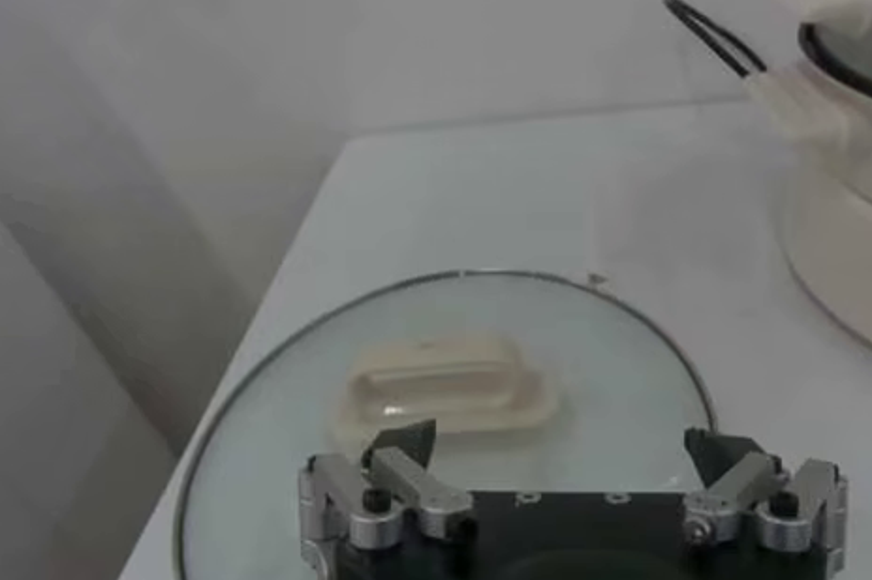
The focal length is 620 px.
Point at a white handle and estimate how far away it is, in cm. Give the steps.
Location: (438, 385)
Edges: (339, 405), (540, 373)
Span in the image = sqrt((540 - 339)**2 + (405 - 373)**2) = 204 px
Real span ~ 10.5 cm
Depth = focal length * real span / span in the image = 620 * 10.5 / 204 = 31.9 cm
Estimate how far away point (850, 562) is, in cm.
27.5
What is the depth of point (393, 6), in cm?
57.9
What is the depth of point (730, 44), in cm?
60.3
